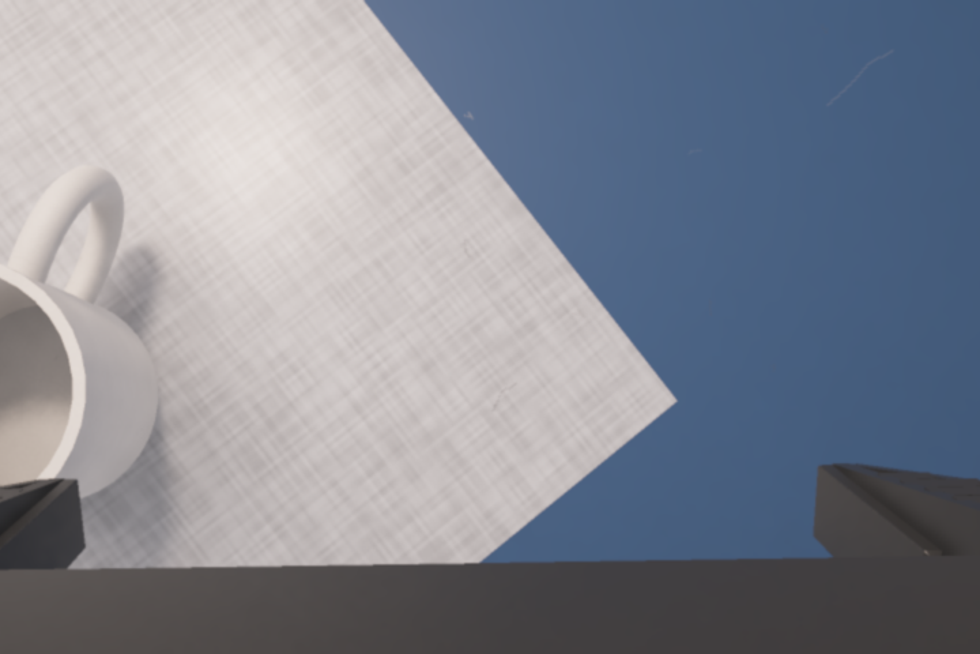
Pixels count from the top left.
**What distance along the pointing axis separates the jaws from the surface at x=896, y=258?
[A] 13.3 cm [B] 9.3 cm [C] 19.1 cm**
[C] 19.1 cm

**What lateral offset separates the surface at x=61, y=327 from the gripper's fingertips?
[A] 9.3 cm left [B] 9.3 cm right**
[A] 9.3 cm left

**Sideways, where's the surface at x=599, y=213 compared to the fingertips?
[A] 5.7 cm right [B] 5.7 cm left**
[A] 5.7 cm right

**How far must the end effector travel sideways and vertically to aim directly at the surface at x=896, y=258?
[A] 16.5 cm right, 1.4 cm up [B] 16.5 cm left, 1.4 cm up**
[A] 16.5 cm right, 1.4 cm up

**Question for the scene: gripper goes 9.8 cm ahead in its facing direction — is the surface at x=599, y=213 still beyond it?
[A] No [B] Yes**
[B] Yes

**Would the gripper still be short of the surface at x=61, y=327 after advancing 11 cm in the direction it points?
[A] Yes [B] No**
[B] No

